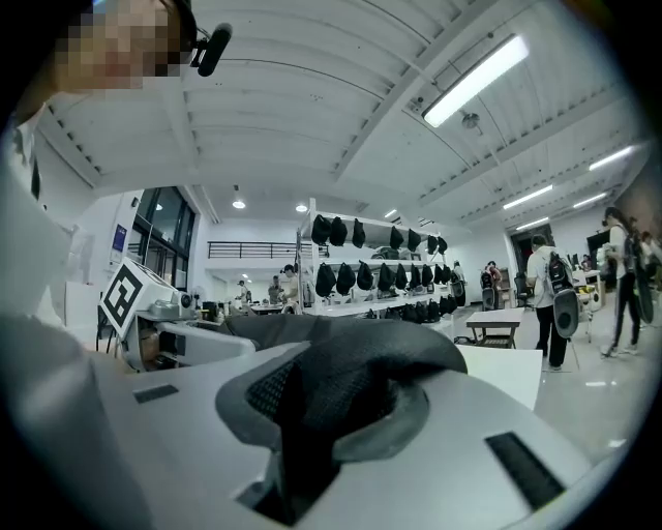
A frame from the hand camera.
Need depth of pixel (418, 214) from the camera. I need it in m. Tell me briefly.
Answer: The distance from the camera to pixel (418, 214) is 3.042 meters.
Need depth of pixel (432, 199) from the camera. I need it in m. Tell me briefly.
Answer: The distance from the camera to pixel (432, 199) is 2.608 meters.
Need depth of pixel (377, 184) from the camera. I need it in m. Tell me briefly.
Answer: The distance from the camera to pixel (377, 184) is 2.495 meters.
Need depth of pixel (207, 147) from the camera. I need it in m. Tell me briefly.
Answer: The distance from the camera to pixel (207, 147) is 1.333 meters.
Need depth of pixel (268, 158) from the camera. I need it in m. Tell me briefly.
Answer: The distance from the camera to pixel (268, 158) is 1.759 meters.
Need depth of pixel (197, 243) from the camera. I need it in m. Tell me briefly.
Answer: The distance from the camera to pixel (197, 243) is 5.029 meters.
